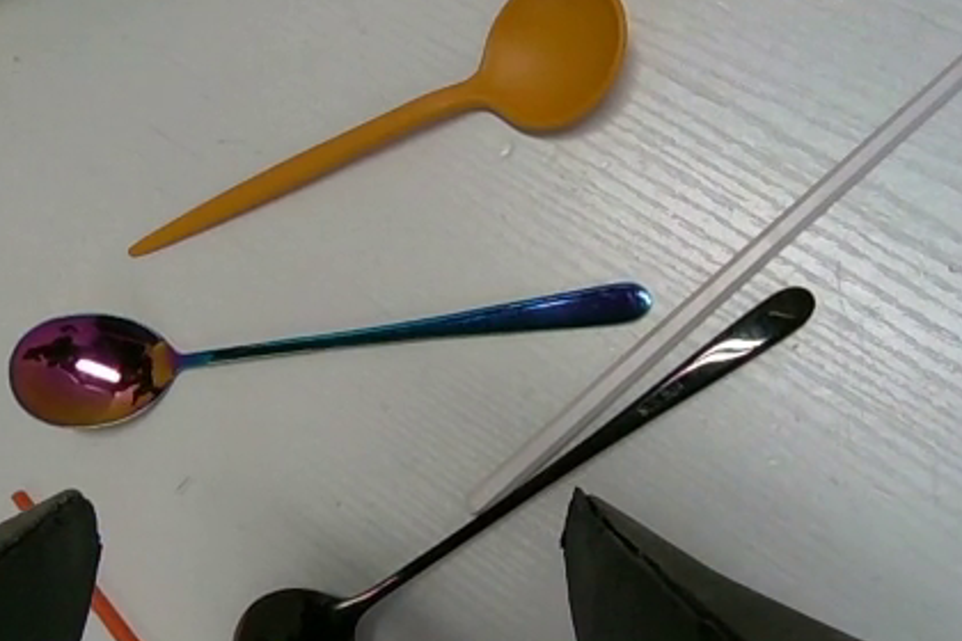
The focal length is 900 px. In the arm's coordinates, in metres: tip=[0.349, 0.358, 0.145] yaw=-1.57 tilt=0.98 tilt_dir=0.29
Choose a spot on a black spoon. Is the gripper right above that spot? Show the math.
Black spoon: pixel (527, 481)
Spot straight below the gripper: (506, 484)
Offset right in the image ≈ 0.006 m
Offset up in the image ≈ 0.001 m
Image right, in the arm's axes = (cos(yaw), sin(yaw)) = (cos(-1.57), sin(-1.57)) = (0.001, -1.000)
Image up, in the arm's axes = (-sin(yaw), cos(yaw)) = (1.000, 0.001)
Move = offset right × image right + offset up × image up = 0.006 × (0.001, -1.000) + 0.001 × (1.000, 0.001) = (0.001, -0.006) m
New position = tip + move = (0.349, 0.358) + (0.001, -0.006) = (0.350, 0.352) m
Length of the move = √(0.001² + (-0.006)²) = 0.006 m
Lined up (within 0.02 m)? 0.006 < 0.02, so yes
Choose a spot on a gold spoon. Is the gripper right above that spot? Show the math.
Gold spoon: pixel (413, 115)
Spot straight below the gripper: (506, 484)
Offset right in the image ≈ -0.028 m
Offset up in the image ≈ 0.111 m
Image right, in the arm's axes = (cos(yaw), sin(yaw)) = (cos(-1.57), sin(-1.57)) = (0.001, -1.000)
Image up, in the arm's axes = (-sin(yaw), cos(yaw)) = (1.000, 0.001)
Move = offset right × image right + offset up × image up = -0.028 × (0.001, -1.000) + 0.111 × (1.000, 0.001) = (0.111, 0.028) m
New position = tip + move = (0.349, 0.358) + (0.111, 0.028) = (0.460, 0.386) m
Length of the move = √(0.111² + 0.028²) = 0.114 m
Lined up (within 0.02 m)? 0.114 ≥ 0.02, so no
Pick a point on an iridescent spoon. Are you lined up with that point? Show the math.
Iridescent spoon: pixel (298, 344)
Spot straight below the gripper: (506, 484)
Offset right in the image ≈ -0.069 m
Offset up in the image ≈ 0.043 m
Image right, in the arm's axes = (cos(yaw), sin(yaw)) = (cos(-1.57), sin(-1.57)) = (0.001, -1.000)
Image up, in the arm's axes = (-sin(yaw), cos(yaw)) = (1.000, 0.001)
Move = offset right × image right + offset up × image up = -0.069 × (0.001, -1.000) + 0.043 × (1.000, 0.001) = (0.043, 0.069) m
New position = tip + move = (0.349, 0.358) + (0.043, 0.069) = (0.392, 0.427) m
Length of the move = √(0.043² + 0.069²) = 0.081 m
Lined up (within 0.02 m)? 0.081 ≥ 0.02, so no
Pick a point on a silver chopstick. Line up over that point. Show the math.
Silver chopstick: pixel (825, 195)
Spot straight below the gripper: (506, 484)
Offset right in the image ≈ 0.085 m
Offset up in the image ≈ 0.077 m
Image right, in the arm's axes = (cos(yaw), sin(yaw)) = (cos(-1.57), sin(-1.57)) = (0.001, -1.000)
Image up, in the arm's axes = (-sin(yaw), cos(yaw)) = (1.000, 0.001)
Move = offset right × image right + offset up × image up = 0.085 × (0.001, -1.000) + 0.077 × (1.000, 0.001) = (0.077, -0.085) m
New position = tip + move = (0.349, 0.358) + (0.077, -0.085) = (0.426, 0.273) m
Length of the move = √(0.077² + (-0.085)²) = 0.115 m
Lined up already (within 0.02 m)? 0.115 ≥ 0.02, so no
